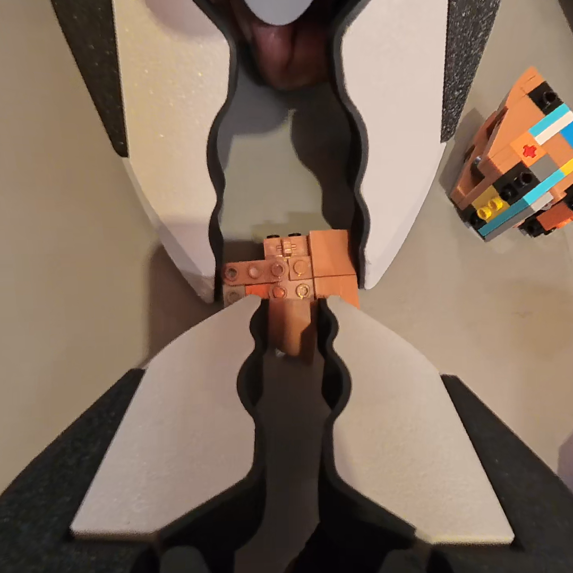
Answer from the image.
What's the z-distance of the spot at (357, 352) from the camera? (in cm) 10.1 centimetres
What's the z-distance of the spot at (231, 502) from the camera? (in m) 0.066 metres
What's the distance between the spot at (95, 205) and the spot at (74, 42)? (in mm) 74 millimetres
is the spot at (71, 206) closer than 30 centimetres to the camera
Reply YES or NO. YES
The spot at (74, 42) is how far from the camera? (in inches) 4.2 inches
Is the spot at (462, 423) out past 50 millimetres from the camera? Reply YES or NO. YES
